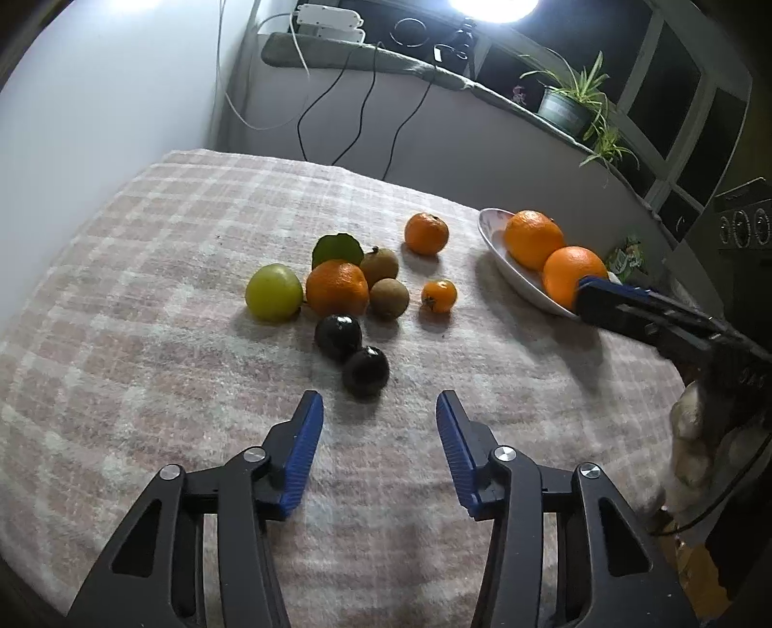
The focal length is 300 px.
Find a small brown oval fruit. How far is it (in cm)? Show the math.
Location: (390, 297)
Edge pixels: (389, 278), (389, 319)
Apparent size = 319 - 278 = 41 px
True size: about 2.5 cm
Distance = focal length * true size / apparent size = 300 * 2.5 / 41 = 18.3 cm
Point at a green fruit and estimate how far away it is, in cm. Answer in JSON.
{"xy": [274, 291], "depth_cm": 15.4}
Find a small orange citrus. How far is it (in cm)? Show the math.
Location: (336, 286)
Edge pixels: (306, 287), (367, 287)
Apparent size = 367 - 306 = 61 px
True size: about 3.5 cm
Distance = focal length * true size / apparent size = 300 * 3.5 / 61 = 17.2 cm
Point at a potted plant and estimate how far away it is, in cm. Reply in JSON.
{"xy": [574, 105], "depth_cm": 48.0}
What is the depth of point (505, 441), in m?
0.151
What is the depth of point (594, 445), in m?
0.165
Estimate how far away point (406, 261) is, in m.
0.244
